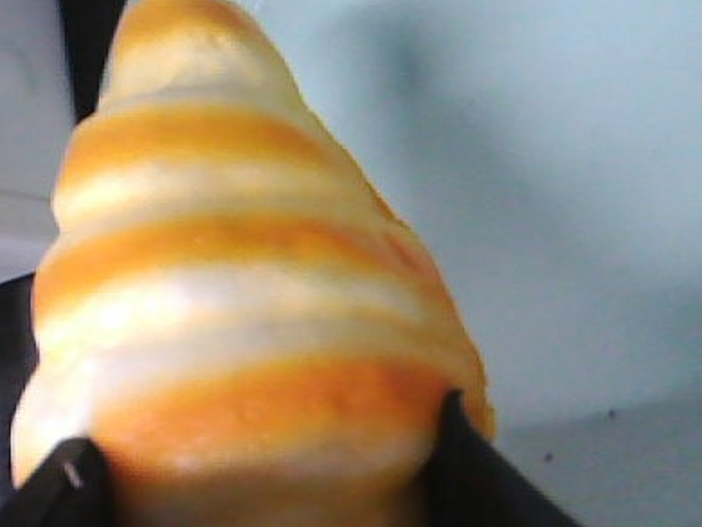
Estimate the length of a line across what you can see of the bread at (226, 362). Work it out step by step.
Actual size ≈ 5.9 cm
Endpoints: (36, 334), (487, 401)
Size in pixels = √((487 - 36)² + (401 - 334)²) = 456 px
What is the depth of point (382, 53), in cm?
22.6
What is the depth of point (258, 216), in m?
0.11
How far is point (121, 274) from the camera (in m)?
0.10
